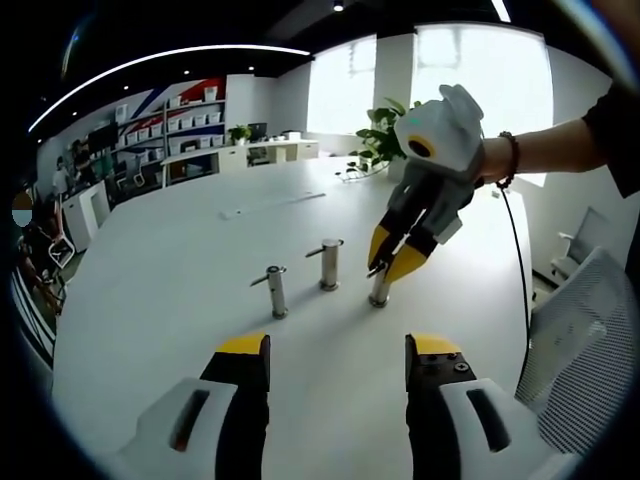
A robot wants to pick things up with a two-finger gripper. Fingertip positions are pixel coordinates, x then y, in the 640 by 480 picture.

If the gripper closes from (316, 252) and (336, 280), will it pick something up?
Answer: Yes

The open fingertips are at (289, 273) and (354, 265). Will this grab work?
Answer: Yes

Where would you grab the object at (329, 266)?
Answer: [[287, 273], [352, 260]]

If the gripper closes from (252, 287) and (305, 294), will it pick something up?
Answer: Yes

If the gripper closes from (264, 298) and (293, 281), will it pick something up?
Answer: No

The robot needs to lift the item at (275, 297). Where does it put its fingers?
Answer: [[258, 288], [293, 300]]

